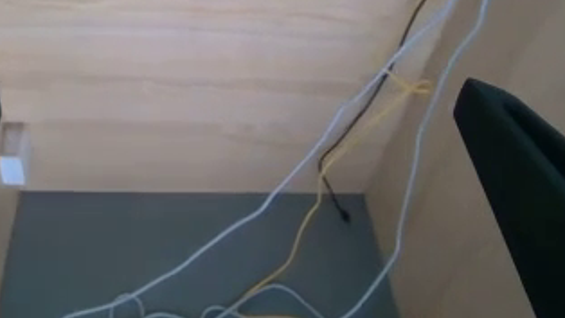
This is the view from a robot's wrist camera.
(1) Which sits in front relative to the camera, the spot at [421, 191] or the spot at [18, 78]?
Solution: Should be the spot at [18, 78].
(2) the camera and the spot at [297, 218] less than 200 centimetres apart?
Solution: yep
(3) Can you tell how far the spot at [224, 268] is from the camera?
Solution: It's about 108.8 centimetres away.
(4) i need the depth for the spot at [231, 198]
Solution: It's about 117.1 centimetres away.
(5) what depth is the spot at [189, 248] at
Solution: About 109.4 centimetres from the camera.
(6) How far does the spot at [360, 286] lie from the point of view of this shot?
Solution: The camera is 113.2 centimetres from the spot at [360, 286].
